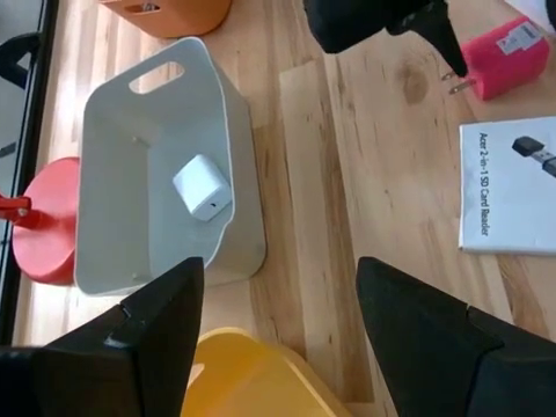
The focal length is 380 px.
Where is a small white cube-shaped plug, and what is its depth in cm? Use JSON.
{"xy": [202, 189], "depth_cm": 32.7}
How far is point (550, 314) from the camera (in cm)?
21.5
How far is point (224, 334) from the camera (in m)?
0.220
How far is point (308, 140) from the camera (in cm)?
32.3
